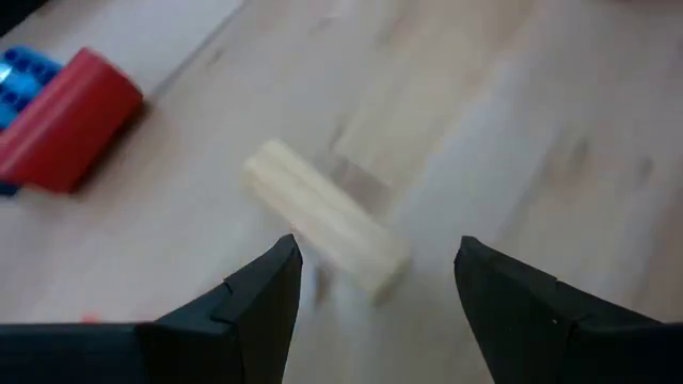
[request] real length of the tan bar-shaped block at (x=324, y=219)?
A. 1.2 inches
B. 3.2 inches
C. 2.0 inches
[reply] B
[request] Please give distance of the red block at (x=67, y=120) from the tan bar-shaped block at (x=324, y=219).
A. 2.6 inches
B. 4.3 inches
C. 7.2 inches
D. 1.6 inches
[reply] B
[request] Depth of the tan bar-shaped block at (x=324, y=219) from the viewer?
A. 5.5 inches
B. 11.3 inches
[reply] A
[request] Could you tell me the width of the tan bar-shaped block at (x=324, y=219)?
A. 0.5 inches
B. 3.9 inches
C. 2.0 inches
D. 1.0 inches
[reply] D
